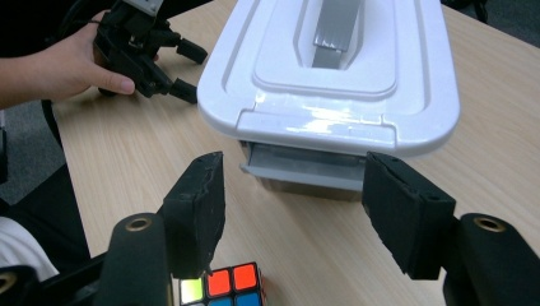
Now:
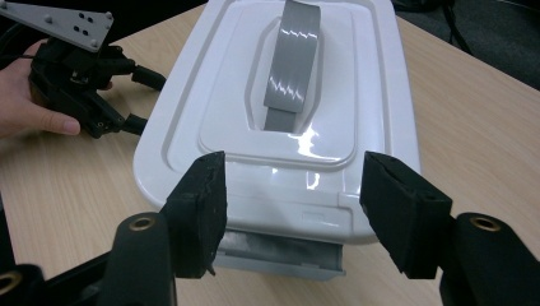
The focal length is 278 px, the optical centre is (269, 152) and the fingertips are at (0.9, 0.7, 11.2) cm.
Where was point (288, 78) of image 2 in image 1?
[335, 21]
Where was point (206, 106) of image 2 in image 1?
[259, 49]
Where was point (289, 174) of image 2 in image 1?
[335, 101]
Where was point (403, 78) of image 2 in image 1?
[441, 27]
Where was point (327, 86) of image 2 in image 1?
[369, 32]
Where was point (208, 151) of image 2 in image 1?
[261, 83]
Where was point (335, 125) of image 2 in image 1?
[377, 63]
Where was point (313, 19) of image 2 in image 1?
out of view
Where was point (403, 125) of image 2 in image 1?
[441, 63]
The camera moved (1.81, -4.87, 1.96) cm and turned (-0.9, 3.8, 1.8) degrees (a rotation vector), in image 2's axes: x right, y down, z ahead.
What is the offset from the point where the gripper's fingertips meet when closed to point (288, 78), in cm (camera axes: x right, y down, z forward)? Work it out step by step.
Match in image 1: (335, 21)
Lens distortion: small
With the camera's turn undone = (335, 21) rotated by (0.9, -3.8, -1.8) degrees = (312, 16)
Shift in y = 16 - 78 = -62 px
Pixels from centre = 16 - 152 = -136 px
Depth = (focal length * move down - pixels from centre * move ahead) / shift = (278 * (-4.87) - (-136) * 1.96) / (-62) = (-1353.86 - (-266.56)) / (-62) = -1087.3 / (-62) = 17.5 cm
Right of the camera = (x - centre x) * depth / focal length = (288 - 269) * 17.5 / 278 = 1.2 cm
Down from the camera = (y - centre y) * depth / focal length = (78 - 152) * 17.5 / 278 = -4.7 cm
From the fingertips = (right, down, depth) - fingertips = (1.2, -4.7, 17.5) - (0.9, 0.7, 11.2) = (0.3, -5.4, 6.3) cm
Between the fingers? no
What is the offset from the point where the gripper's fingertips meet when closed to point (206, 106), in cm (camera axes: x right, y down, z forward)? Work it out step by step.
Match in image 1: (259, 49)
Lens distortion: small
With the camera's turn undone = (259, 49) rotated by (0.9, -3.8, -1.8) degrees = (237, 44)
Shift in y = 44 - 106 = -62 px
Pixels from centre = 44 - 152 = -108 px
Depth = (focal length * move down - pixels from centre * move ahead) / shift = (278 * (-4.87) - (-108) * 1.96) / (-62) = (-1353.86 - (-211.68)) / (-62) = -1142.18 / (-62) = 18.4 cm
Right of the camera = (x - centre x) * depth / focal length = (206 - 269) * 18.4 / 278 = -4.2 cm
Down from the camera = (y - centre y) * depth / focal length = (106 - 152) * 18.4 / 278 = -3.0 cm
From the fingertips = (right, down, depth) - fingertips = (-4.2, -3.0, 18.4) - (0.9, 0.7, 11.2) = (-5.1, -3.7, 7.2) cm
Between the fingers? no
